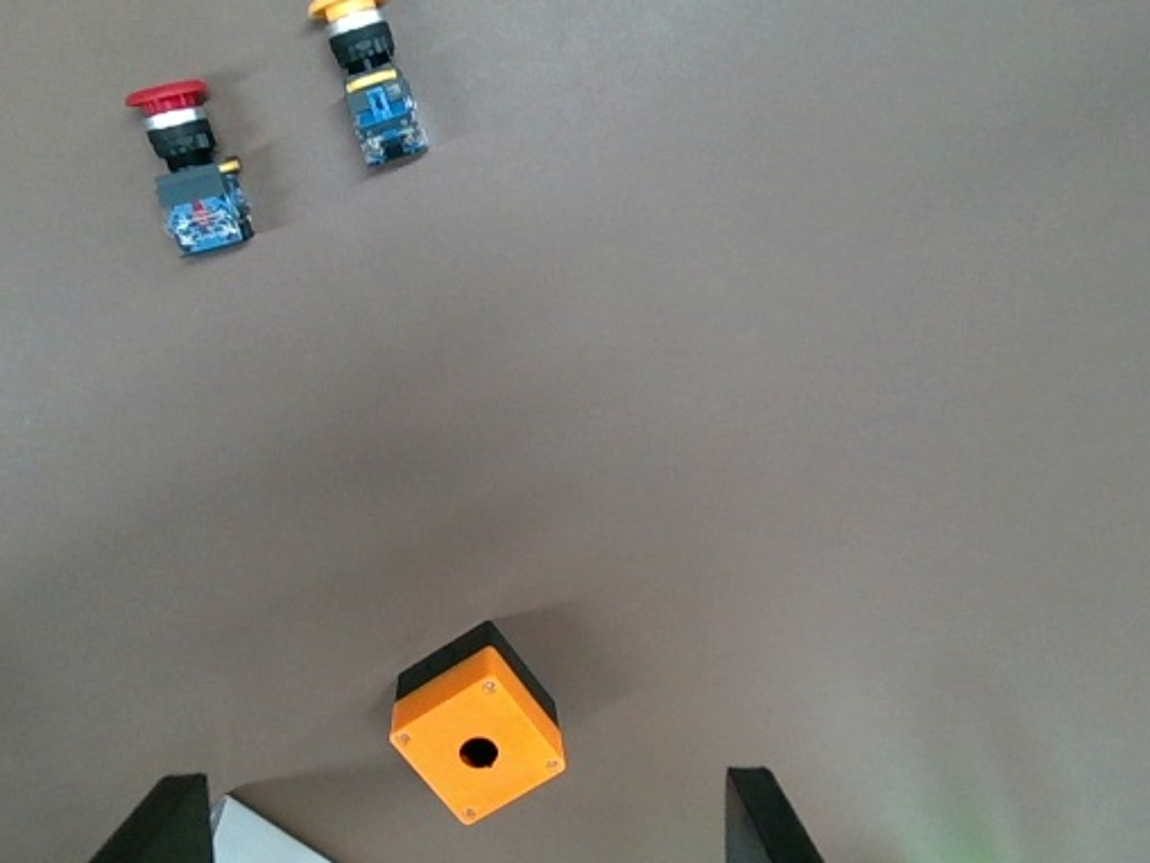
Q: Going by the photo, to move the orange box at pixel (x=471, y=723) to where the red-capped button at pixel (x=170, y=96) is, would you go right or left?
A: Left
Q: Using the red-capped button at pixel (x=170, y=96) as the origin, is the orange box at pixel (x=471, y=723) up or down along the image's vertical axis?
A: Down
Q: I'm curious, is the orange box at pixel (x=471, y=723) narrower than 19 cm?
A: Yep
